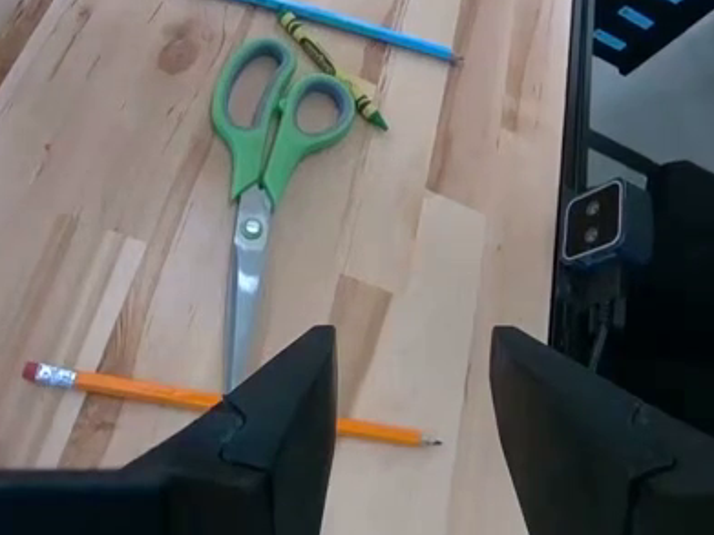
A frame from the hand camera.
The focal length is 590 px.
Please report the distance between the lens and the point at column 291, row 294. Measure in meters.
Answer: 0.297 meters
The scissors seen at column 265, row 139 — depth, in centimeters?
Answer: 31.2 centimeters
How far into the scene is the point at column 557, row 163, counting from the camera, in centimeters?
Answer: 39.9 centimeters
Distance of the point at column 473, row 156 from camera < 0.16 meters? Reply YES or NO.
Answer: NO
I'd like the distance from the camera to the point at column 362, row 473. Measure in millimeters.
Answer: 281 millimeters
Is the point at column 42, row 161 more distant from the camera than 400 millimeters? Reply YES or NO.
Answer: NO
